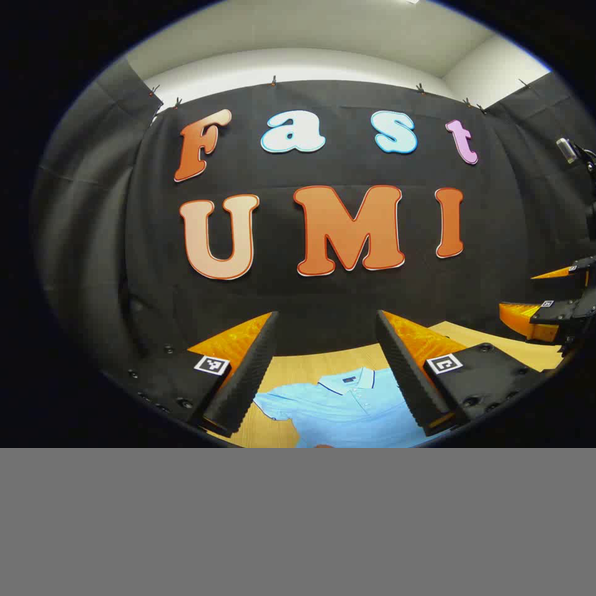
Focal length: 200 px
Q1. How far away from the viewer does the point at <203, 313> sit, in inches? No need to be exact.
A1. 24 inches

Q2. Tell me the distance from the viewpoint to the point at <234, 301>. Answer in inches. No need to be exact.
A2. 24 inches

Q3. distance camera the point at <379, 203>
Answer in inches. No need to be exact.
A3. 24 inches

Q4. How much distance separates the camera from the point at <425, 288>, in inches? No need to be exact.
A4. 23 inches

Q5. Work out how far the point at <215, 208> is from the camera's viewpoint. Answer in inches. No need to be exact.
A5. 25 inches

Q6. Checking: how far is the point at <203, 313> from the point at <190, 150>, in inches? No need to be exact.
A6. 28 inches

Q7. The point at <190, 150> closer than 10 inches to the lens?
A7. no

